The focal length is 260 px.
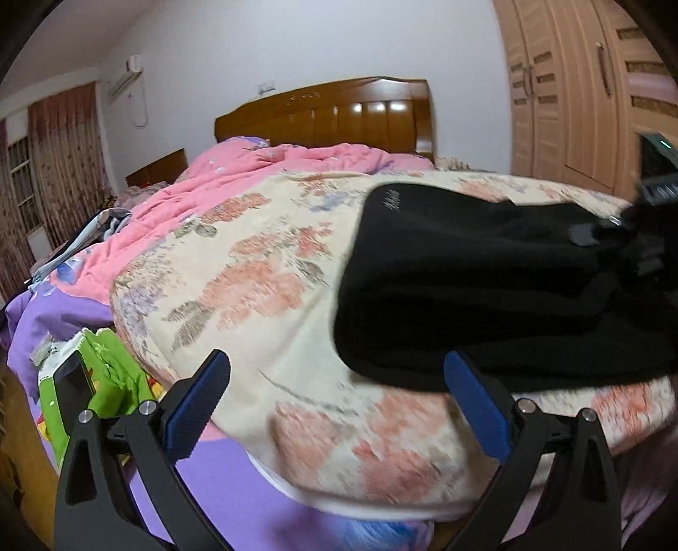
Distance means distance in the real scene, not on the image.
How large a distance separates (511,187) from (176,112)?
3032 millimetres

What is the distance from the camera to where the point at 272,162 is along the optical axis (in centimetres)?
131.1

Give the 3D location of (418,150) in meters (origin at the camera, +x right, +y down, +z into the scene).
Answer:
(0.553, -0.880, 1.562)

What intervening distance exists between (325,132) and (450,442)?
1911mm

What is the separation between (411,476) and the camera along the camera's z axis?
0.101 metres

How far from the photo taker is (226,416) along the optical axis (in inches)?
5.79

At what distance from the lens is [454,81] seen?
128.6cm

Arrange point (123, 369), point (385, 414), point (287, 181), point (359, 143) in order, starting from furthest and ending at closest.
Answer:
point (359, 143) > point (287, 181) > point (123, 369) > point (385, 414)

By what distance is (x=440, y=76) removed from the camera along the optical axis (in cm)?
129.9

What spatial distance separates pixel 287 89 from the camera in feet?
5.427

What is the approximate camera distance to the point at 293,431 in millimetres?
129

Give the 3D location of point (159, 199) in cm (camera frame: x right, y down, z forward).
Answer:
(-80.4, -35.9, 93.6)

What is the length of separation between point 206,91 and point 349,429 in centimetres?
279.8

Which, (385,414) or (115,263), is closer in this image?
(385,414)

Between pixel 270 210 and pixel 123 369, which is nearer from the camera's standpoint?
pixel 123 369

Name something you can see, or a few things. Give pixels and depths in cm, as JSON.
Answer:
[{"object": "floral quilt", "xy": [263, 297], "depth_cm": 21.7}, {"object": "wooden headboard", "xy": [331, 115], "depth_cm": 159.0}]

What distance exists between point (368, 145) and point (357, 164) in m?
0.622

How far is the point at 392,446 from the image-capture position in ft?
0.367
